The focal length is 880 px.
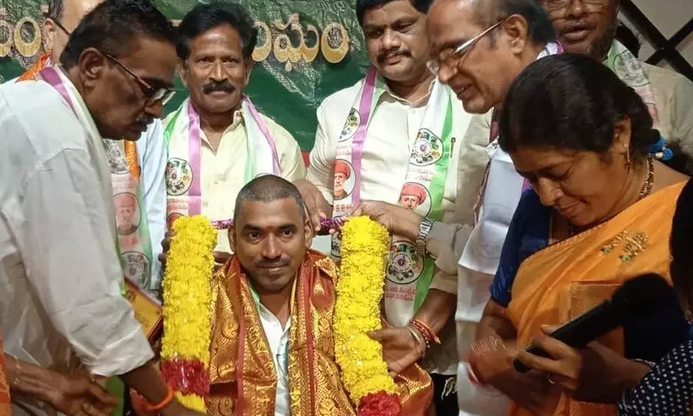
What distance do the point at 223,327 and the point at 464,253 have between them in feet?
3.22

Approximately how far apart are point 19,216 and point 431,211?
1.63m

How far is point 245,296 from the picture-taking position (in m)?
3.12

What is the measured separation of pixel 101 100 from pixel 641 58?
3361 millimetres

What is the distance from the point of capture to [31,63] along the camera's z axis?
4.44 metres

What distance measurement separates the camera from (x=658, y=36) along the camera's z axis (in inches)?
185

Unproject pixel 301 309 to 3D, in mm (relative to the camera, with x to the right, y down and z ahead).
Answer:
(-162, 360, 3119)

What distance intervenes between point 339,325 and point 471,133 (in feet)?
2.64

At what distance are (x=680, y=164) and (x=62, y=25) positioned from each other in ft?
7.76

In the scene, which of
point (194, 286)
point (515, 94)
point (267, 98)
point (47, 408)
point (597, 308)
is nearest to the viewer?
point (597, 308)

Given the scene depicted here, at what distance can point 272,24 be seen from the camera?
4.49 meters

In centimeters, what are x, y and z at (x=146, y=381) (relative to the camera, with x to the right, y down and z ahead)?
(-51, 44, 219)

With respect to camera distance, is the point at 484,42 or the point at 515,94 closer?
the point at 515,94

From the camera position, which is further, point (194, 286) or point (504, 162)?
point (194, 286)

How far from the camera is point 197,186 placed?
11.7 ft

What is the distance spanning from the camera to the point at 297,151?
12.7 feet

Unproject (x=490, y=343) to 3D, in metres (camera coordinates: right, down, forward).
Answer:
(0.33, 0.31, 2.04)

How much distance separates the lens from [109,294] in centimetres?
203

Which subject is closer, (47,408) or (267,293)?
(47,408)

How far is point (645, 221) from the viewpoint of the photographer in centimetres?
177

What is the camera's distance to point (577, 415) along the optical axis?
70.2 inches

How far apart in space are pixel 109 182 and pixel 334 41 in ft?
8.26

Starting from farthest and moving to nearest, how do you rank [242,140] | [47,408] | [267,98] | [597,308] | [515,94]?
1. [267,98]
2. [242,140]
3. [47,408]
4. [515,94]
5. [597,308]
